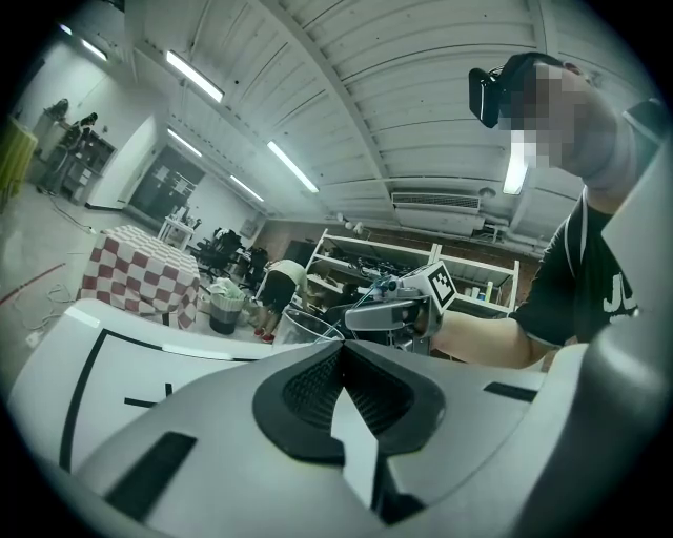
### Along the viewing direction, how far away is the surface at x=450, y=183? In m, please. Leave out the unit.
1.80

### The surface at x=369, y=171 is it farther from camera than the surface at x=485, y=301?
yep

### hey which is further back, the surface at x=399, y=219 or the surface at x=210, y=317
surface at x=399, y=219

### How far is the surface at x=210, y=317 located from the surface at x=213, y=248? In m, please. Leave out the unit.
3.36

### camera to the surface at x=213, y=248 distance pls
In m, please. Leave out the unit.
3.79

